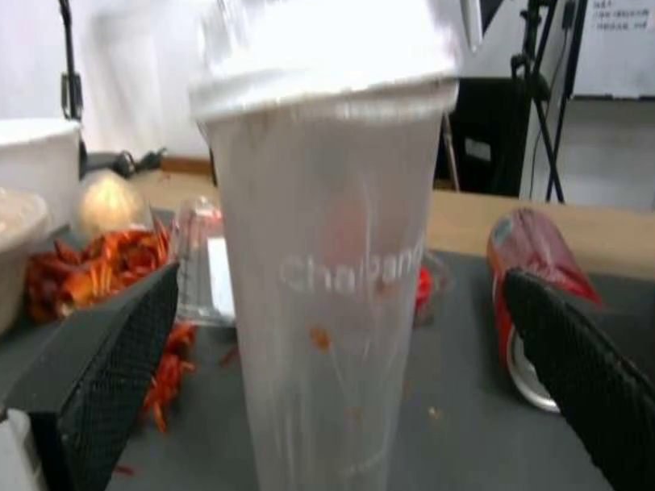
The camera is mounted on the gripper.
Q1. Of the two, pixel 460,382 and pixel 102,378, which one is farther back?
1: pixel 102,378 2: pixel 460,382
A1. 2: pixel 460,382

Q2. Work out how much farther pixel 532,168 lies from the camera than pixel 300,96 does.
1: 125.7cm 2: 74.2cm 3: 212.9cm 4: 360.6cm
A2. 3: 212.9cm

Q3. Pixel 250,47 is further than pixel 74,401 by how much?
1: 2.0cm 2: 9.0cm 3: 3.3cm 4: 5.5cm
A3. 3: 3.3cm

